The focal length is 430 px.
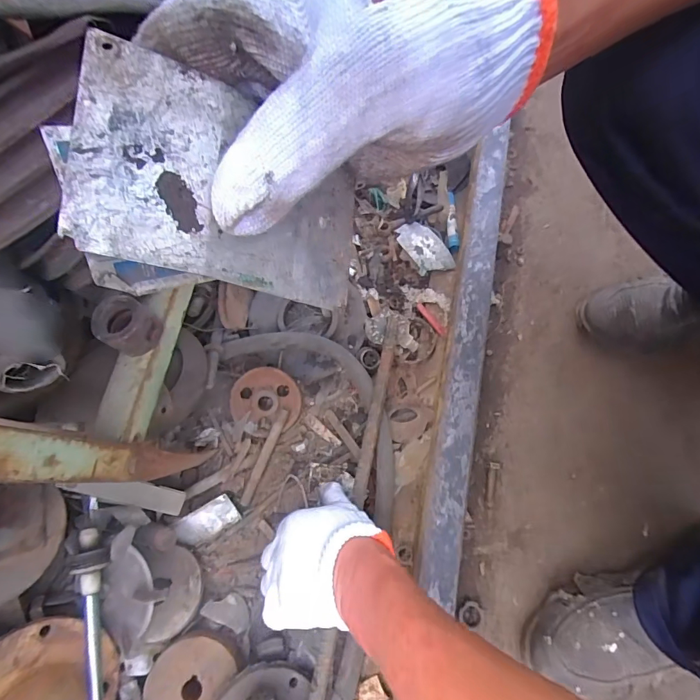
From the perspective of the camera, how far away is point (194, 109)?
137mm

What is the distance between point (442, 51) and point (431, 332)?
0.412 metres

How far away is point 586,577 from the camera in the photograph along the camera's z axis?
0.459 meters

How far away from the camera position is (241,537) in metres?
0.463

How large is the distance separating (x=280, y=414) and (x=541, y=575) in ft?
1.121

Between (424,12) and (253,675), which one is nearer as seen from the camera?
(424,12)

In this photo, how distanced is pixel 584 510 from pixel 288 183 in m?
0.526

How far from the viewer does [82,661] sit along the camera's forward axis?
0.370 metres

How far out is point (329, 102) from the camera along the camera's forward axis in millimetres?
125

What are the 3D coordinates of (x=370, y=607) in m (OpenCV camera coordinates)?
(0.015, 0.182, 0.301)

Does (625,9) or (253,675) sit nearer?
(625,9)

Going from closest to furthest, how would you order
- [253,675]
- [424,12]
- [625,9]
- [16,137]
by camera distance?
[424,12] → [625,9] → [16,137] → [253,675]

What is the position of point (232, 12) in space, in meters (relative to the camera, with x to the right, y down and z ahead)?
(-0.035, -0.101, 0.127)

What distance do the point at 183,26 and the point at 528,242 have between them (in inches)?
22.68

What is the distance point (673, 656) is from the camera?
0.399 meters

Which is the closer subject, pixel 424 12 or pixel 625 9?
pixel 424 12

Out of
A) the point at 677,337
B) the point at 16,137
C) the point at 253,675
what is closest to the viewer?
the point at 16,137

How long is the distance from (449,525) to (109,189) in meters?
0.381

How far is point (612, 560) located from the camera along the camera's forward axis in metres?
0.482

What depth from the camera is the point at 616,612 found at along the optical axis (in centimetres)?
41.5

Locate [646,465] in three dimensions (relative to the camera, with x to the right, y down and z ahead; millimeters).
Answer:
(367, 143, 526)

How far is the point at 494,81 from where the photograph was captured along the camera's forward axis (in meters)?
0.140

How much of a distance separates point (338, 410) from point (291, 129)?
1.352 ft
